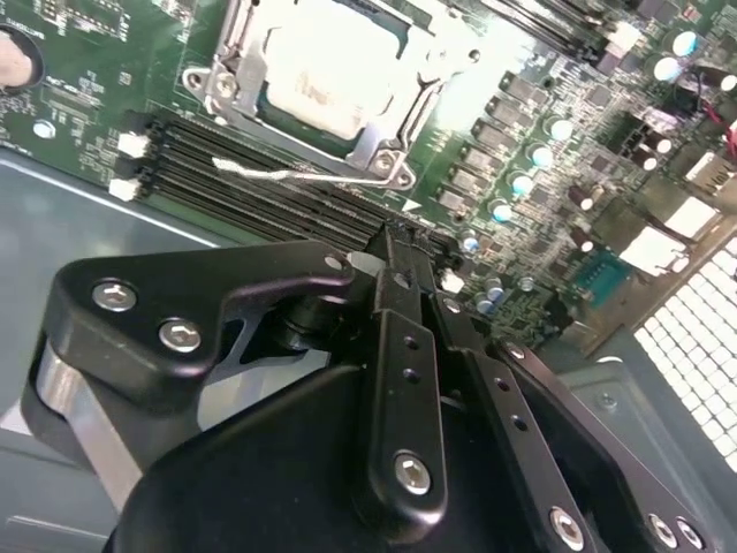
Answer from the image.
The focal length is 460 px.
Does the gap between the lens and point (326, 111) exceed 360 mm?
No
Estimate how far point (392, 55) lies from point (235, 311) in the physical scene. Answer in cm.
12.4 cm
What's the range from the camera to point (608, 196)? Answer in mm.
Its depth is about 205 mm.
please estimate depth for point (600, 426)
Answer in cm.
About 10.1 cm from the camera.
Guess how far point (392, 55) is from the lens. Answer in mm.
Close to 168 mm.
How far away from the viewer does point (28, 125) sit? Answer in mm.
That's 188 mm.
